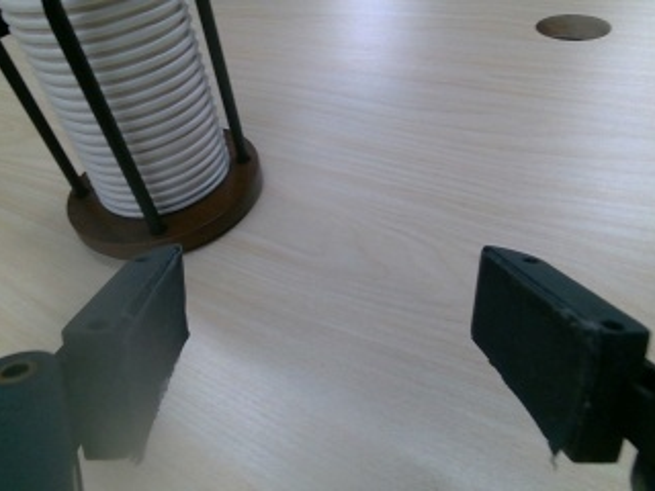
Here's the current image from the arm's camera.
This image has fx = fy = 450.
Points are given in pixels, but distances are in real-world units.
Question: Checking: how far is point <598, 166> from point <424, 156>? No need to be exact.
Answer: 0.08 m

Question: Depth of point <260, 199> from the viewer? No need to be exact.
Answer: 0.24 m

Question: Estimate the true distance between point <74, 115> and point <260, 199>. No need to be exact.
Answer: 0.10 m

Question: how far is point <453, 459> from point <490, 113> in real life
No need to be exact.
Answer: 0.21 m

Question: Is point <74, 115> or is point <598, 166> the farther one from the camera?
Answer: point <598, 166>

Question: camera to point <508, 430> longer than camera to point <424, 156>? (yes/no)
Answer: no

